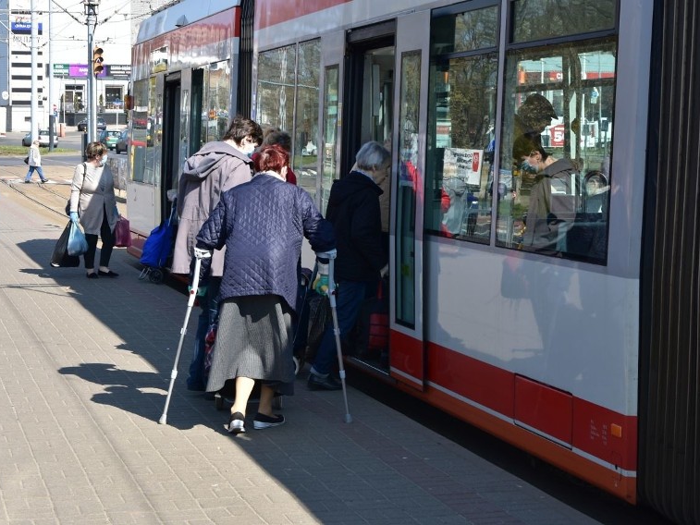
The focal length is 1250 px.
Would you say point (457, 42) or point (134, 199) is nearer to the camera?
point (457, 42)

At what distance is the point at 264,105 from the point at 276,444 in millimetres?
4446

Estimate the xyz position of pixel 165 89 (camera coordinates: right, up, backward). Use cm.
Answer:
(-225, 211, -1518)

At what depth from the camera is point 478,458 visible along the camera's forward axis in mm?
6743

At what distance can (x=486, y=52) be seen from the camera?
6.50 metres

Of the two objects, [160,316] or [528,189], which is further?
[160,316]

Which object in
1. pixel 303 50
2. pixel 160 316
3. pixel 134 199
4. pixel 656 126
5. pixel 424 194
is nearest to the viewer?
pixel 656 126

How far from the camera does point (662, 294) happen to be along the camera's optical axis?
498 centimetres

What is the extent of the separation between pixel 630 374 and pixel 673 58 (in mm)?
1297

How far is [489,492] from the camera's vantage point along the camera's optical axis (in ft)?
20.0

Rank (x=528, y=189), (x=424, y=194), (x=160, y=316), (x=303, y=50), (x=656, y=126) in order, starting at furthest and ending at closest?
(x=160, y=316), (x=303, y=50), (x=424, y=194), (x=528, y=189), (x=656, y=126)

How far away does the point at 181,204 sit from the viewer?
8513mm

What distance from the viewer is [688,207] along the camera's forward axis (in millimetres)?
4837

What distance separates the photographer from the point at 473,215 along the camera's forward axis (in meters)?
6.63

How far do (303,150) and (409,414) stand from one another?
2.47 m

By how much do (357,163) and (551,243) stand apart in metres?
2.55

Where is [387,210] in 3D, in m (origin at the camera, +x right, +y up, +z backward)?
(0.26, 0.35, -8.44)

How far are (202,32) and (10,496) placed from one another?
8.14 meters

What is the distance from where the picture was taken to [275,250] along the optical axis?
7.06 m

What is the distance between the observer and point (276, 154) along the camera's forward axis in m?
7.28

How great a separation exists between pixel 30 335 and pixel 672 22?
723 centimetres

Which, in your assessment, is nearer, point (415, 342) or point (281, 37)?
point (415, 342)

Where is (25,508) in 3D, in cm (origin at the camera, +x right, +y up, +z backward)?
(-147, -111, -564)
